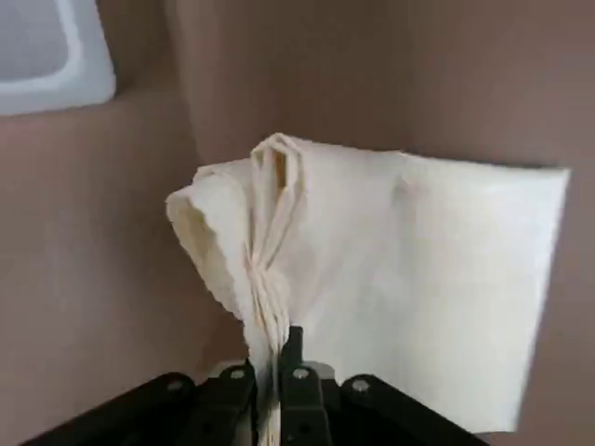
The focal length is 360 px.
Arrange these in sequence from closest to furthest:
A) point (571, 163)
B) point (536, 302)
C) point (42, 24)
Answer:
point (42, 24) → point (536, 302) → point (571, 163)

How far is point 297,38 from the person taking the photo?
9.71 inches

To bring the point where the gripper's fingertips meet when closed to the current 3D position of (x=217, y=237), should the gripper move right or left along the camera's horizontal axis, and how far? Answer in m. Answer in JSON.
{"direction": "left", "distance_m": 0.021}

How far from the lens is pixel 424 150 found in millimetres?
283

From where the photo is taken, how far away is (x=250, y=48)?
240 mm

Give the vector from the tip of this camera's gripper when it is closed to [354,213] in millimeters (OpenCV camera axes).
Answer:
(35, -58, 19)

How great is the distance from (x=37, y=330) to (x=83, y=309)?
0.102ft

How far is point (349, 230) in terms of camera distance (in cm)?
17.5

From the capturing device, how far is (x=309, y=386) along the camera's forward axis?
10.3 cm

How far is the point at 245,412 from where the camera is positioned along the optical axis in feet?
0.334

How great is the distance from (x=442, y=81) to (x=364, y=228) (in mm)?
169

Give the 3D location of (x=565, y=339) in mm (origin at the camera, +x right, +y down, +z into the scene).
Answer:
(239, 100, 321)

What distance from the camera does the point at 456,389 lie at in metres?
0.226

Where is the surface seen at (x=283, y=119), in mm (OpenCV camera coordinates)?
(-11, -77, 254)

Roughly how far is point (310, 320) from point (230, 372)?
0.231 ft

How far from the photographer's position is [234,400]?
0.095 metres

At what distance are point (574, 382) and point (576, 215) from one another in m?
0.155

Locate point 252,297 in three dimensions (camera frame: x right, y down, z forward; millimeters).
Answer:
(-18, 26, 137)

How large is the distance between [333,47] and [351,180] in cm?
13.4

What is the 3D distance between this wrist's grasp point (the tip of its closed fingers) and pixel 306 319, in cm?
2.1

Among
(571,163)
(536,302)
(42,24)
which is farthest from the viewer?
(571,163)

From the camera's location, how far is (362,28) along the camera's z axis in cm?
25.6

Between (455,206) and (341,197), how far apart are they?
0.083 metres

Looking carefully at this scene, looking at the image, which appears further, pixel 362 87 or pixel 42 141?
pixel 362 87

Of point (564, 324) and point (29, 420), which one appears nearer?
point (29, 420)

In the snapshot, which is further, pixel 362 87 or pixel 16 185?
pixel 362 87

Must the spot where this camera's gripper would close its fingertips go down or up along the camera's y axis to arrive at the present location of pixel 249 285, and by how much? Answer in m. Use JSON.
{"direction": "up", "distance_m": 0.029}
